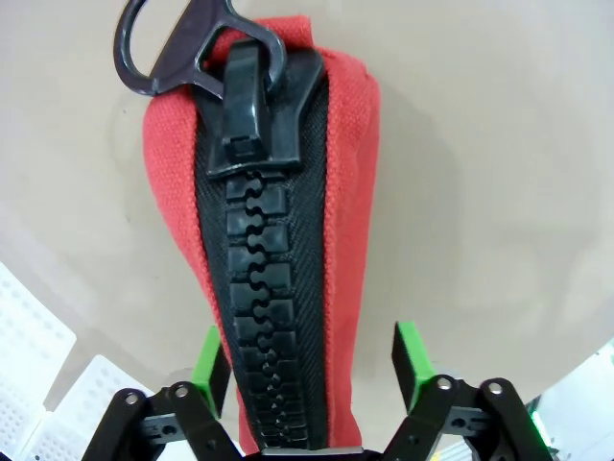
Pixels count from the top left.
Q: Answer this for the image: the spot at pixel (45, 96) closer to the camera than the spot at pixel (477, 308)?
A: Yes
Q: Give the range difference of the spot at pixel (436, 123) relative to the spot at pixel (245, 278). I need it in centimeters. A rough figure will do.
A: 8 cm
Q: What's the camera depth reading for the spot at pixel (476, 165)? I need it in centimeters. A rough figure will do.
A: 16 cm
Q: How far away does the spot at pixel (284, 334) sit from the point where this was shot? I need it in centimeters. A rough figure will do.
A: 8 cm
